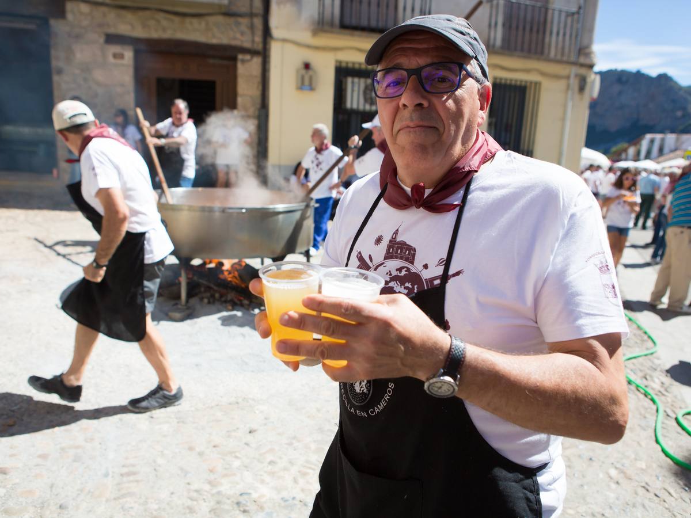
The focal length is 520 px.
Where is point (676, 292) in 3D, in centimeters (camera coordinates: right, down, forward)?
(451, 46, 715)

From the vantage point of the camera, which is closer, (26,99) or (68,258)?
(68,258)

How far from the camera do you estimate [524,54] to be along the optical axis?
14.3 metres

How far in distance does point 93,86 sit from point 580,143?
13.4 meters

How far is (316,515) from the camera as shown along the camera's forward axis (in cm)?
177

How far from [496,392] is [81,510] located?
252 cm

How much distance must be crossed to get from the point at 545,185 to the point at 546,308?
0.31 metres

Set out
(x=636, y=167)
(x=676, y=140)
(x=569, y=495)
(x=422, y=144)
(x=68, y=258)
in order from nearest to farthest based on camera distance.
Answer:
(x=422, y=144) → (x=569, y=495) → (x=68, y=258) → (x=636, y=167) → (x=676, y=140)

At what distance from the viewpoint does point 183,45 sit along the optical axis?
11200mm

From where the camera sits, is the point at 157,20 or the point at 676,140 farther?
the point at 676,140

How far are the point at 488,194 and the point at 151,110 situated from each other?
458 inches

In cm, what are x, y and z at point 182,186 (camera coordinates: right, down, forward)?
(-261, -117, 821)

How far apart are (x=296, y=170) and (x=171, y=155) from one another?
205 cm

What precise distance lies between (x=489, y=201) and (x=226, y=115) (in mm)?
11612

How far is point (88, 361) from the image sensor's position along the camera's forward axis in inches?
165

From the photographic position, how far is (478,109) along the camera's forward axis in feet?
4.99

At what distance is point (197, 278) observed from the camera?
5.95m

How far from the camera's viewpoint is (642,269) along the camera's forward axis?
978 cm

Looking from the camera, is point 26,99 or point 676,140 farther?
point 676,140

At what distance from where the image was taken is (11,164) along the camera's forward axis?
44.6 feet

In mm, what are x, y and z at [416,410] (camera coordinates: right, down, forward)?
(178, 382, 1309)

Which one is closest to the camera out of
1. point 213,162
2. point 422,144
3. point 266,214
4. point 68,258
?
point 422,144

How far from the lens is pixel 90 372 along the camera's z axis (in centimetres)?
408
